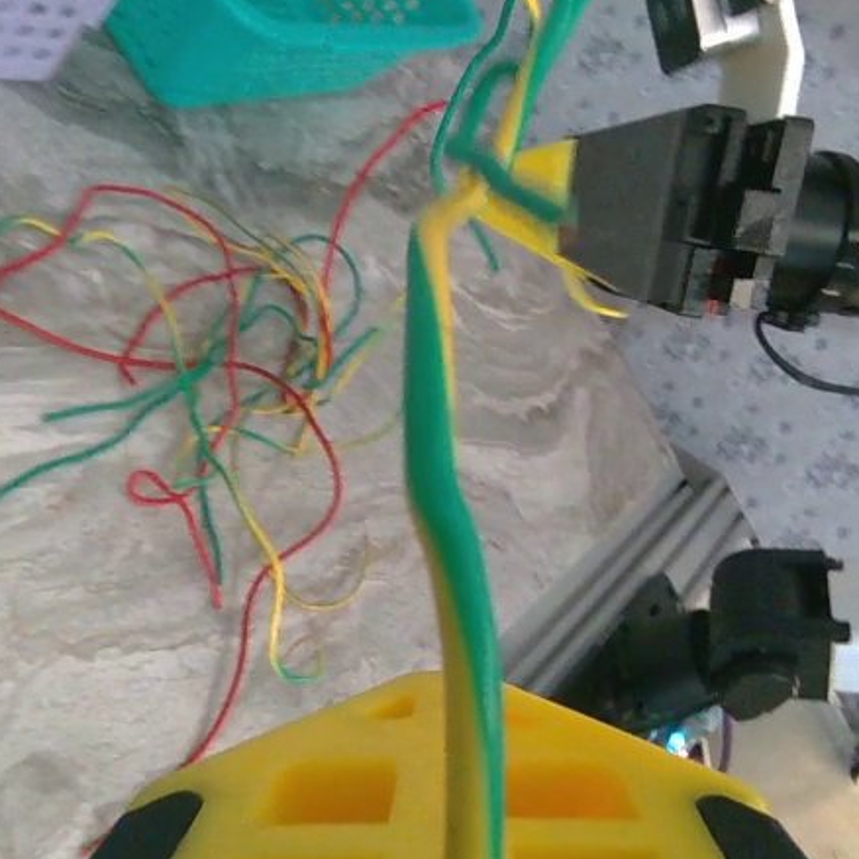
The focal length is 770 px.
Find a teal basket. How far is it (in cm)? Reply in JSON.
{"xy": [216, 28], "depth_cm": 37.4}
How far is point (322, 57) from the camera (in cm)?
45.8
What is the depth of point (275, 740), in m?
0.07
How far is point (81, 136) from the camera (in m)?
0.39
